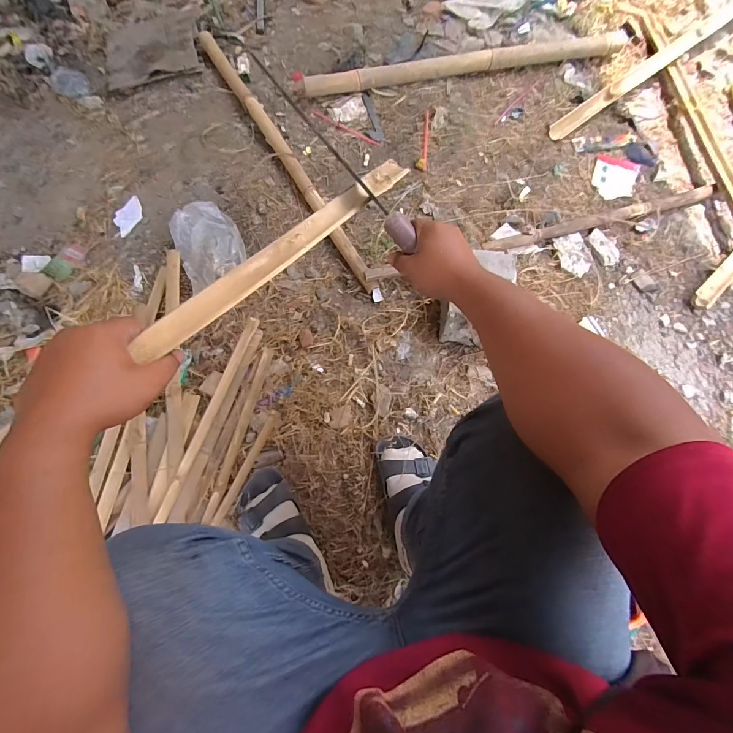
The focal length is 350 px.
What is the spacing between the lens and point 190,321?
0.36 m

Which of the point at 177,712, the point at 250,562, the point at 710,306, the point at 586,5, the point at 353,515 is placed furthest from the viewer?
the point at 586,5

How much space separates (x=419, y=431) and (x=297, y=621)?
0.47 metres

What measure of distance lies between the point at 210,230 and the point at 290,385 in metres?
0.41

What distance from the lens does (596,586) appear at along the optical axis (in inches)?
12.73

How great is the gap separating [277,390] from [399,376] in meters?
0.27

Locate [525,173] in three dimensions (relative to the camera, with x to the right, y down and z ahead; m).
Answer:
(0.412, -0.499, 0.911)

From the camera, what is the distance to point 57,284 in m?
0.80

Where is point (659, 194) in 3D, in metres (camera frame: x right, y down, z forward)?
(0.755, -0.444, 0.908)

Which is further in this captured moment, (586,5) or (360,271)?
(586,5)

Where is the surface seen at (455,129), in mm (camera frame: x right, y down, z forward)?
(237, -633, 940)

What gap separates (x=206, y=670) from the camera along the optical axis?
0.942ft

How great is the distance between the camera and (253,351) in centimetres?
78.9

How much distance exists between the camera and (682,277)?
851 millimetres

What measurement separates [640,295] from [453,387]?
504mm

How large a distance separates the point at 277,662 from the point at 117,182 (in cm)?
105.9

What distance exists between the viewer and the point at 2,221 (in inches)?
33.24

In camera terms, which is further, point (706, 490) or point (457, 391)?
point (457, 391)

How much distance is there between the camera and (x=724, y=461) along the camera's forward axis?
0.22 m

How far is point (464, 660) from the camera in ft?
0.89

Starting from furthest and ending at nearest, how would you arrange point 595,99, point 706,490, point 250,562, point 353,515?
point 595,99
point 353,515
point 250,562
point 706,490

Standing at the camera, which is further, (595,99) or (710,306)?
(595,99)

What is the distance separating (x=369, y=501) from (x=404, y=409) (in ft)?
0.67
